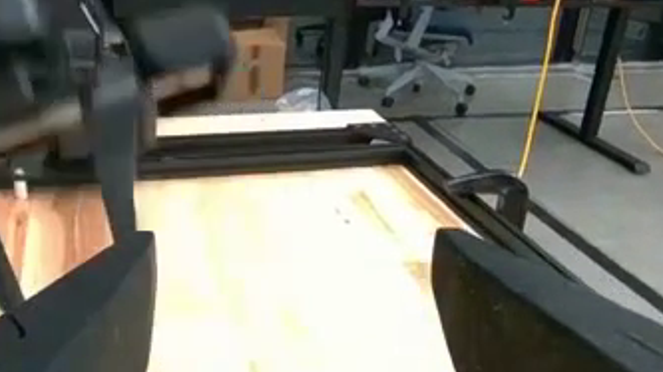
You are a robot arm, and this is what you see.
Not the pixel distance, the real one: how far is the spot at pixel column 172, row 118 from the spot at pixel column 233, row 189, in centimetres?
18.3 cm.
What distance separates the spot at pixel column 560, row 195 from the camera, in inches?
103.8 in.
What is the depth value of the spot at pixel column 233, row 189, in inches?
25.7 in.
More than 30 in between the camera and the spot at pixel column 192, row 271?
No.
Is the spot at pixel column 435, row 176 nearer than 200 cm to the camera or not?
Yes.
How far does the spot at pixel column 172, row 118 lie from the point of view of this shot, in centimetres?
77.9 cm.
